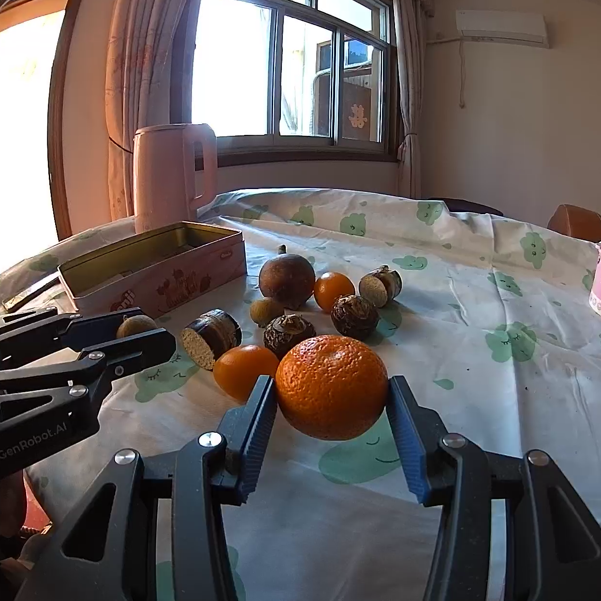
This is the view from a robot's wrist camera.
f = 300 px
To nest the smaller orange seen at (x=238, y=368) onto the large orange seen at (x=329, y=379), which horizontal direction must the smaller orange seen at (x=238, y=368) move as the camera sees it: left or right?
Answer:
right
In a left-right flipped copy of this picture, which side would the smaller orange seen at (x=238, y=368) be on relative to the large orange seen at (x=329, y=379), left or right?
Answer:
right
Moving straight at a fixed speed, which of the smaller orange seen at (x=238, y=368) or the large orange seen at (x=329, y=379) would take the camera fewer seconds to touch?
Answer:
the large orange
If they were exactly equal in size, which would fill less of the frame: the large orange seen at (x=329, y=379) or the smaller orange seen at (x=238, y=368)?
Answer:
the smaller orange
